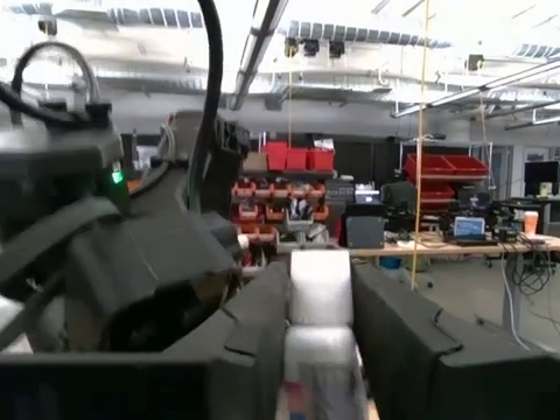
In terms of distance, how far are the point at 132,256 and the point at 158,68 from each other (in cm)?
492.5

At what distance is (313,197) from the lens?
224.6 cm

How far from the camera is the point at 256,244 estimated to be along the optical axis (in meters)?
2.177

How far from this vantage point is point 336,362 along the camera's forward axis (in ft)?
0.282

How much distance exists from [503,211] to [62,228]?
3.343m

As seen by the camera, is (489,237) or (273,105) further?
(273,105)

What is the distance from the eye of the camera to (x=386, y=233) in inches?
98.33

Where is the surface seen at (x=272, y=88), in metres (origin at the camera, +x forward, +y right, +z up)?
(4.878, -0.101, 1.574)

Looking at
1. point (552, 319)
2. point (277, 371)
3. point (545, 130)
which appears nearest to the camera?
point (277, 371)

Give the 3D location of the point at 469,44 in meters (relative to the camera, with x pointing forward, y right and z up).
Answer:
(4.171, 2.106, 1.835)

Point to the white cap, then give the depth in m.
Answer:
(321,288), 0.093 m

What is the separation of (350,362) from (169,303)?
6.9 cm

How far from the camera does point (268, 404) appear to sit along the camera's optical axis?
70 mm

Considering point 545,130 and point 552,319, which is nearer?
point 552,319

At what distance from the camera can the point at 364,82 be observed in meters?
4.831

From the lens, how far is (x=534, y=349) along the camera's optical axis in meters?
2.515

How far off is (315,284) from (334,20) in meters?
4.076

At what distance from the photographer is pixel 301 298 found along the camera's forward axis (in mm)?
93
